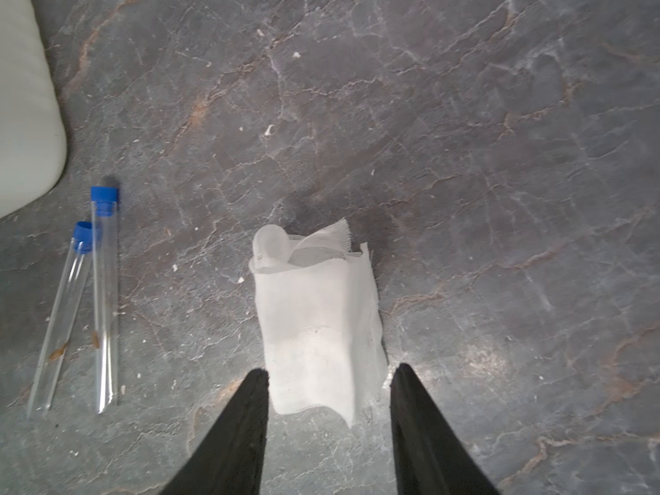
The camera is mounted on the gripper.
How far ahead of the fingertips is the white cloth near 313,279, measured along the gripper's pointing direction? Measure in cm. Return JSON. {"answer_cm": 5.8}
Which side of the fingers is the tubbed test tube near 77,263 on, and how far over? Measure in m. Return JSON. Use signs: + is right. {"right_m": -0.200}
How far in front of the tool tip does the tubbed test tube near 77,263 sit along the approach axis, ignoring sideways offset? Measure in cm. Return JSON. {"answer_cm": 13.2}
